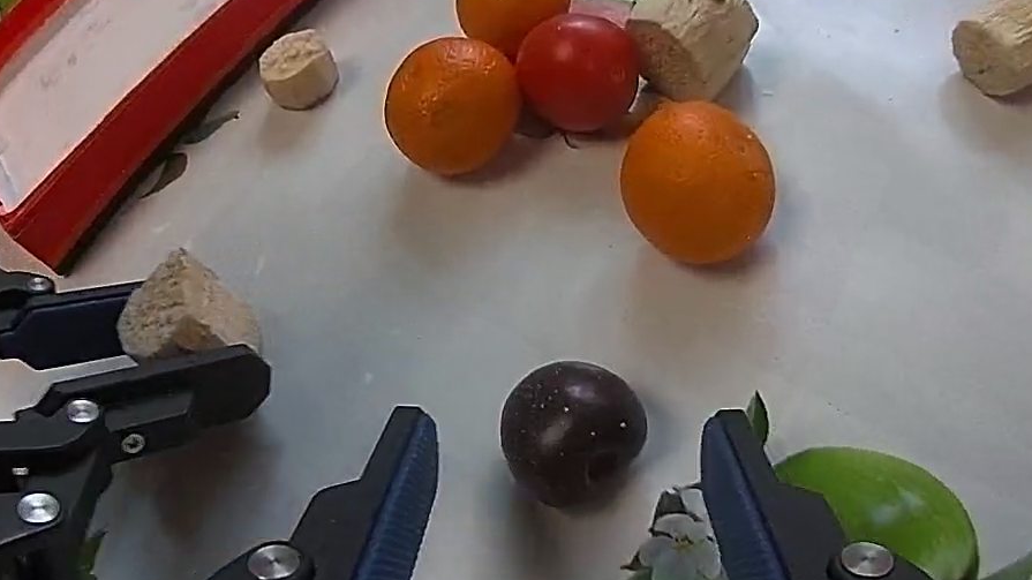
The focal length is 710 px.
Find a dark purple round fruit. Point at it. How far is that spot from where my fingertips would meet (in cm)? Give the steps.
Where the fingertips would meet: pixel (570, 439), depth ≈ 12.9 cm
Dark purple round fruit: pixel (575, 424), depth ≈ 12.6 cm
Ahead = object depth - fingertip depth = 12.6 - 12.9 = -0.3 cm
Right of the fingertips ≈ 0.1 cm
Down from the fingertips ≈ -0.4 cm
Straight-line distance = √(ahead² + right² + down²) = √((-0.3)² + 0.1² + (-0.4)²) = 0.5 cm
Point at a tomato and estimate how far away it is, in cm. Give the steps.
Location: (575, 65)
Opposite edges: (517, 71), (638, 71)
Size in the image = 638 - 517 = 121 px
True size ≈ 3.2 cm
Depth = focal length × true size / size in the image = 710 × 3.2 / 121 = 18.8 cm
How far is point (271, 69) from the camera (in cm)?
21.2
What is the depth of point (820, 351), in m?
0.14
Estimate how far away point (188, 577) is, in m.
0.14
